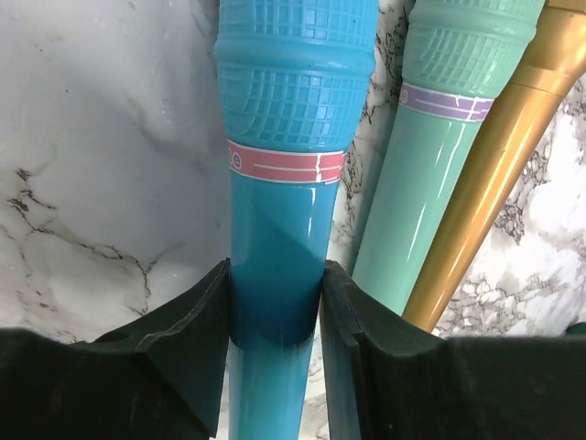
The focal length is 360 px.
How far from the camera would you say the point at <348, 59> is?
about 8.8 centimeters
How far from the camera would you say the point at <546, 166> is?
about 26.8 centimeters
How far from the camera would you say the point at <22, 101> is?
about 9.9 centimeters
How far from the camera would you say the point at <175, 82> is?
about 11.6 centimeters
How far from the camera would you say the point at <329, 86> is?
about 8.9 centimeters
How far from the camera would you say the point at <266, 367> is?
about 12.9 centimeters
